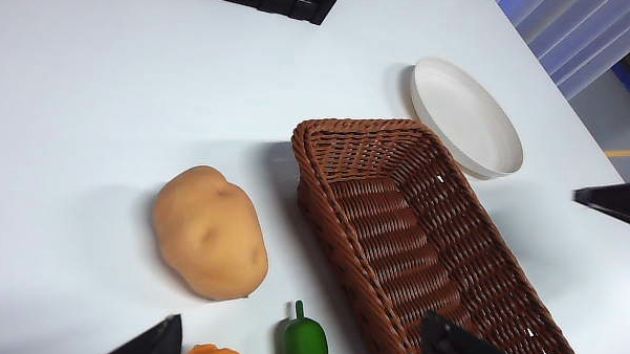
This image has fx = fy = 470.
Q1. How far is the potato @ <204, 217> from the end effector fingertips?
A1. 173 mm

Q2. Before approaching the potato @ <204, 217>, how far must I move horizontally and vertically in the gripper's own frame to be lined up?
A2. 60 mm left / 21 mm down

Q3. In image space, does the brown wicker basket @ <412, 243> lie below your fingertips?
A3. no

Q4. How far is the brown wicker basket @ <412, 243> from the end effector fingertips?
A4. 342 mm

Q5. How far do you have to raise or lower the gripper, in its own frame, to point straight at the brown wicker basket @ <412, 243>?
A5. 98 mm down

